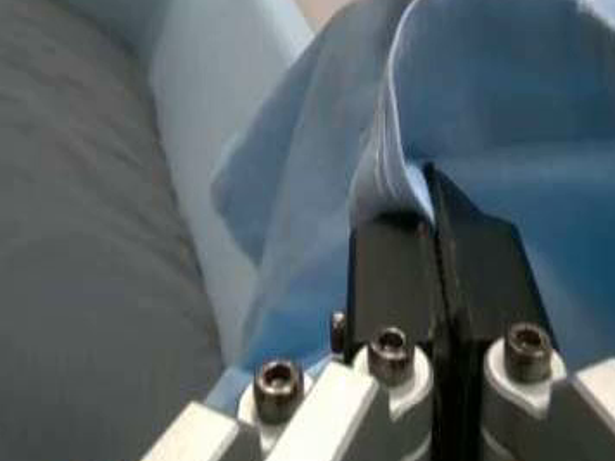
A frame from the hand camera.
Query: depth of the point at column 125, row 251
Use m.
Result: The depth is 0.939 m.
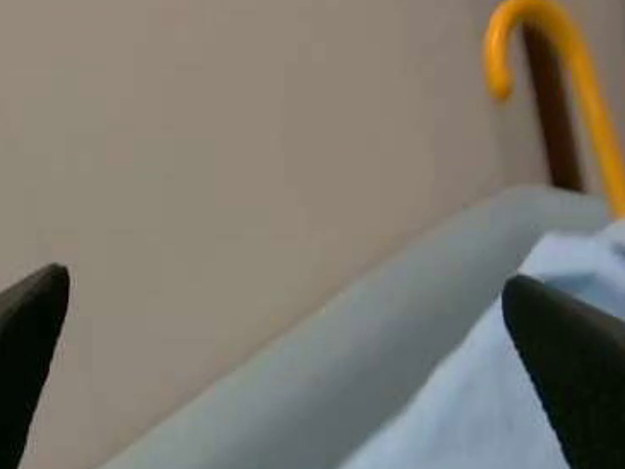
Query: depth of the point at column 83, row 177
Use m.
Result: The depth is 0.584 m.
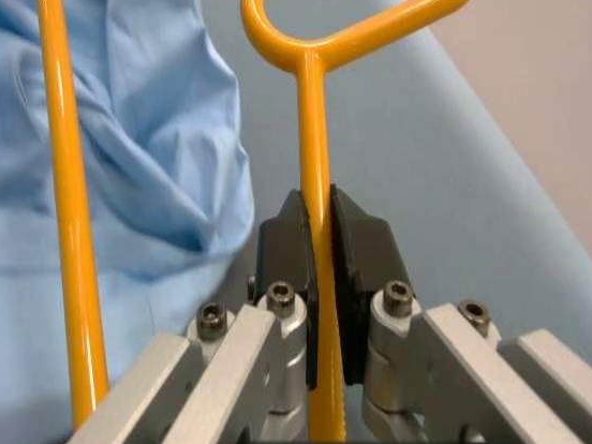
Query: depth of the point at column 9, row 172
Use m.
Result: The depth is 0.250 m.
